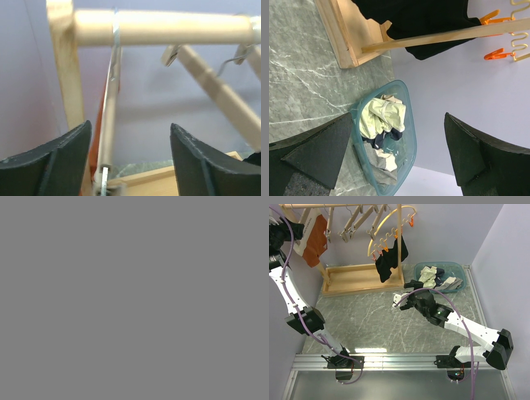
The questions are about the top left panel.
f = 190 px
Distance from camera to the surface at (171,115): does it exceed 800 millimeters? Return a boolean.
False

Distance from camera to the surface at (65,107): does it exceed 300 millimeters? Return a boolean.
False

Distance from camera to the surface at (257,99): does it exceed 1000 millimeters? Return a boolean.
False

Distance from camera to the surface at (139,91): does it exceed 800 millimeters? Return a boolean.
False

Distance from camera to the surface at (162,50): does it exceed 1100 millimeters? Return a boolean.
False

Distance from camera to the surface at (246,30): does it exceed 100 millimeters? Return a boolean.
True

